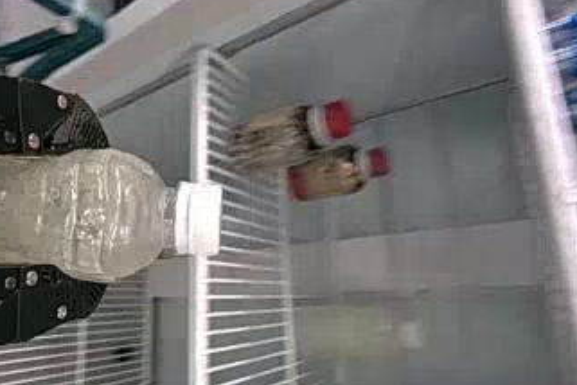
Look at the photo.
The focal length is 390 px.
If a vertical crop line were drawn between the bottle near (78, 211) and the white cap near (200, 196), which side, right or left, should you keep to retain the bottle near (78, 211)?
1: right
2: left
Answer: 2: left
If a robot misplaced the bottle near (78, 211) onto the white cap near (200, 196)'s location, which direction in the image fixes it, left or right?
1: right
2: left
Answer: 2: left
